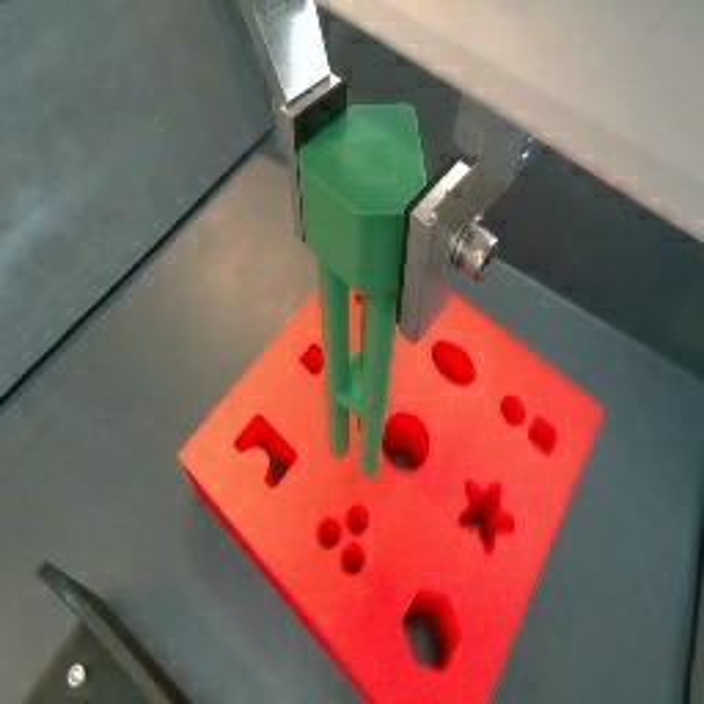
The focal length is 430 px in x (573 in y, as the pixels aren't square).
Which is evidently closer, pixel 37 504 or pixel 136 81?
pixel 37 504

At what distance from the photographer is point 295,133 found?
0.124 metres

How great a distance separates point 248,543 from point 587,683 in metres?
0.242

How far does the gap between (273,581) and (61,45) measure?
417 mm

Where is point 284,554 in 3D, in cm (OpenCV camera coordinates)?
(-3.8, 9.8, 27.5)

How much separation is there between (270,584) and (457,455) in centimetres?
15.3

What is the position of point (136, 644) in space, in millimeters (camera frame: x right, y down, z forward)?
(-136, 144, 279)

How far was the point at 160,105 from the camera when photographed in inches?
18.12

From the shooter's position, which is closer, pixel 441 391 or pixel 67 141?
pixel 441 391

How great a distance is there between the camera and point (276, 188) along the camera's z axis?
499 millimetres

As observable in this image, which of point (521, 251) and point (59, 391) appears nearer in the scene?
point (59, 391)

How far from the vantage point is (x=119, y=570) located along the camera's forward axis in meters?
0.313

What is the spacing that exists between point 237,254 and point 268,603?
26.5 centimetres

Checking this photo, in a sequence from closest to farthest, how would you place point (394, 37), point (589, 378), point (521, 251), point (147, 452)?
point (394, 37), point (147, 452), point (589, 378), point (521, 251)

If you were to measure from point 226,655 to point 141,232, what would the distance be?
1.046 feet

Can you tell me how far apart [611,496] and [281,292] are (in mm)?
324

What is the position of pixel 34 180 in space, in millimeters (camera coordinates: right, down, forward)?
(-282, -117, 387)

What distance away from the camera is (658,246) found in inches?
14.48

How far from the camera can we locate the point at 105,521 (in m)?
0.328

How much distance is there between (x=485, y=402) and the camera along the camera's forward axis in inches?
12.90

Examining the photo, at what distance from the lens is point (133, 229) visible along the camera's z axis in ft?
1.435

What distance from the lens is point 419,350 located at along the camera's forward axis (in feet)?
1.137

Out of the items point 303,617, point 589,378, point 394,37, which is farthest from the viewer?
point 589,378
